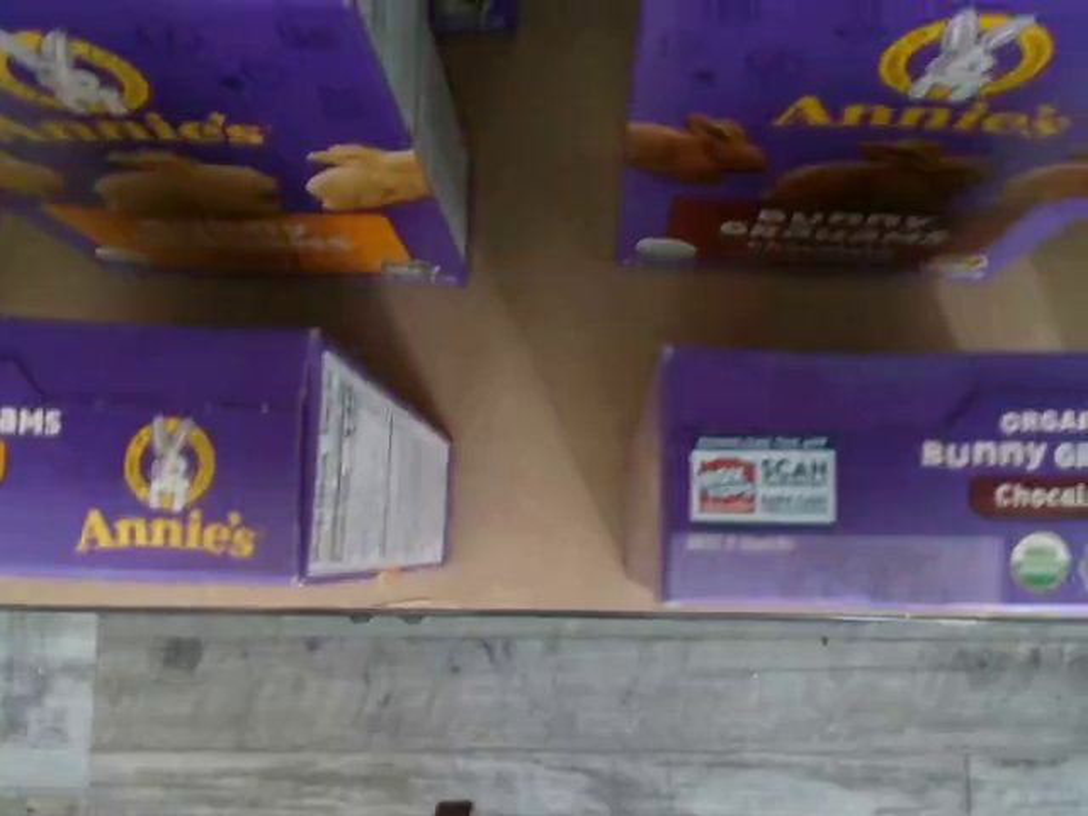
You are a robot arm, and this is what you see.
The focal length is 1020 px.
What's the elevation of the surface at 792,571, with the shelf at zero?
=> Its height is 202 mm.
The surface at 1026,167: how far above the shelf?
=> Its height is 104 mm.
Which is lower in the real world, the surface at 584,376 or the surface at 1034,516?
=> It's the surface at 584,376.
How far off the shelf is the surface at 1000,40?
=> It's 172 mm up.
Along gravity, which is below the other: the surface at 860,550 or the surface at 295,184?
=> The surface at 295,184 is lower.
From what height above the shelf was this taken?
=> It's 382 mm up.
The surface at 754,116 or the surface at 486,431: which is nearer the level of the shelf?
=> It's the surface at 486,431.
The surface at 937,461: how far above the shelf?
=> It's 203 mm up.
